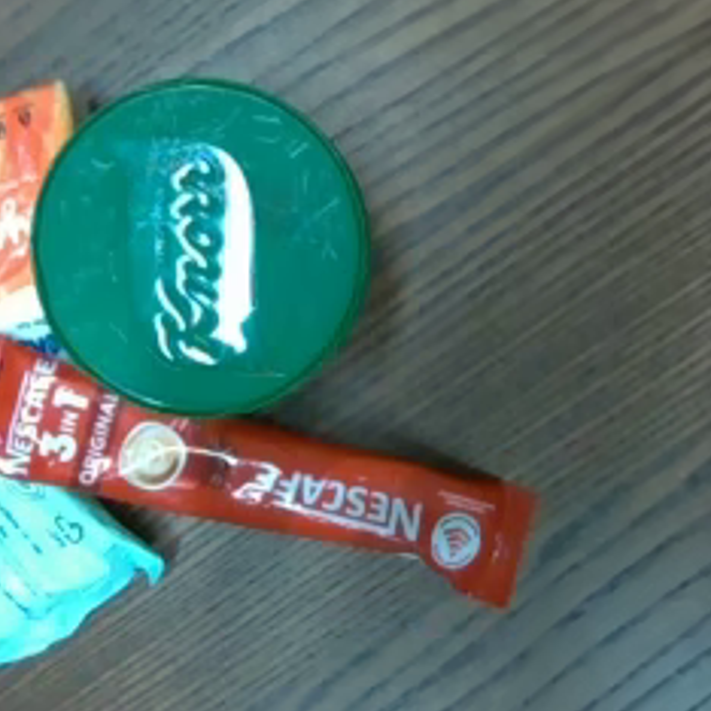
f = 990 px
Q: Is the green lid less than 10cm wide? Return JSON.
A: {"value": true}
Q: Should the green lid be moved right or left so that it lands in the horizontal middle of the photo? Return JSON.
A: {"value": "right"}
